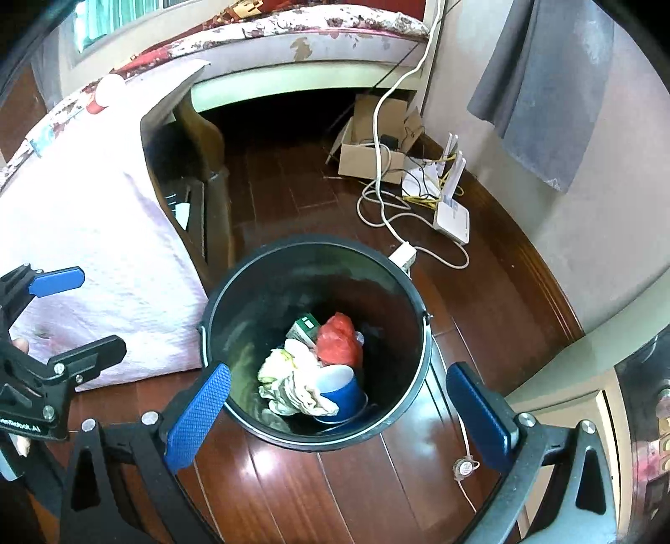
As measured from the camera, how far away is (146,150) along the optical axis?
135 mm

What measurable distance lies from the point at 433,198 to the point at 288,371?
0.604 m

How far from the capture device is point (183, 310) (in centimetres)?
29.4

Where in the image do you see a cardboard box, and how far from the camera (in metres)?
(369,159), 0.691 metres

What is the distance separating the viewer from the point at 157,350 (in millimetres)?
345

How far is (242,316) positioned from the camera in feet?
1.056

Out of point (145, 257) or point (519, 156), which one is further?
point (519, 156)

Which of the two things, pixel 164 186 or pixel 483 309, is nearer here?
pixel 483 309

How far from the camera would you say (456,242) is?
0.637 m

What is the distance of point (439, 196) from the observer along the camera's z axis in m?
0.677

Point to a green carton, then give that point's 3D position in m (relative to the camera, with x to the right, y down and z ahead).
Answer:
[304,329], at (-0.055, 0.067, 0.418)

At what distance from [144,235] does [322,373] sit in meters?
0.277

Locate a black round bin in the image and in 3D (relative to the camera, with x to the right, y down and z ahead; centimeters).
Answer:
(421, 318), at (8.8, 3.1, 25.9)

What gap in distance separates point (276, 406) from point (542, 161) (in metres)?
0.605

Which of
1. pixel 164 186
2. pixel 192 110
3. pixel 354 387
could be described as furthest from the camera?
pixel 164 186

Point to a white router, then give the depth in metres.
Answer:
[450,209], 0.649 metres

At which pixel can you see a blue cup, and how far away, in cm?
[339,389], 32.4 cm

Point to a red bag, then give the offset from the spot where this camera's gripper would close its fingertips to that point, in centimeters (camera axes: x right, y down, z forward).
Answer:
(339,341), offset (0.2, 4.0, 23.8)

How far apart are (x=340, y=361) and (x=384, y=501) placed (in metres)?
0.288

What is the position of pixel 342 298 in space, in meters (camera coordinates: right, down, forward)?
(0.008, 0.016, 0.391)

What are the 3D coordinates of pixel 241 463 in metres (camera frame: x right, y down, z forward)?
(-0.174, 0.318, 0.365)

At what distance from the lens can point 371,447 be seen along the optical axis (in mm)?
394

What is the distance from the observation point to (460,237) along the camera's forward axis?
0.622 meters
